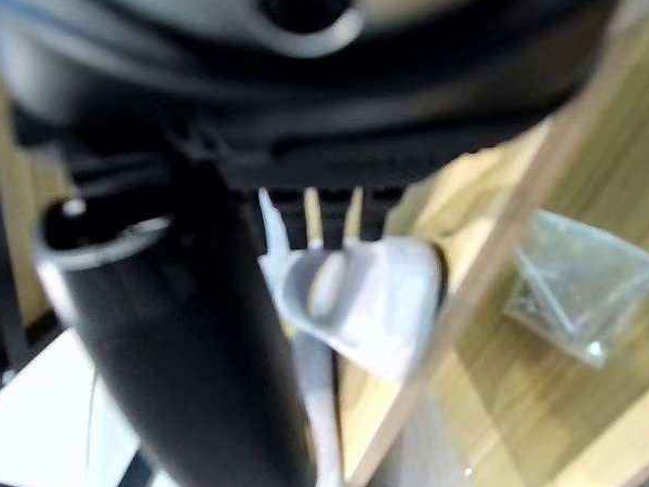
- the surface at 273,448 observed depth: 7.6 cm.
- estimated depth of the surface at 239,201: 8.3 cm.
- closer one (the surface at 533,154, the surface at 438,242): The surface at 533,154.
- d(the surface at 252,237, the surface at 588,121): 13.2 cm.
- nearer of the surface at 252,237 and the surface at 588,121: The surface at 252,237.
